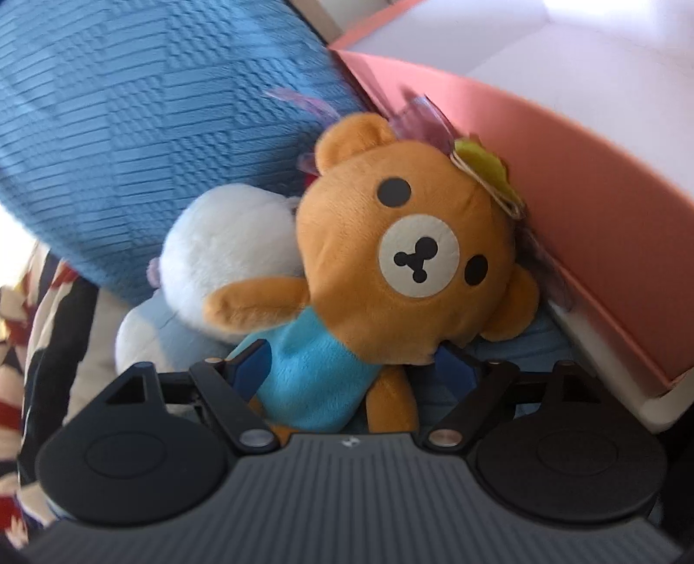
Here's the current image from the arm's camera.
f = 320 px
**please estimate depth for the spot at 256,127
I need it in m. No need to be exact.**
Depth: 0.24 meters.

**How far away does the blue textured cushion at 152,109 sit from the point where this was shot, in m? No need to be exact. Answer "N/A" if you can't see it.**
Estimated at 0.20 meters.

**please estimate depth for the spot at 321,302
I need it in m. No need to be exact.**
I'd estimate 0.13 meters.

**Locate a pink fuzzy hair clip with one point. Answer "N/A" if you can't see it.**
N/A

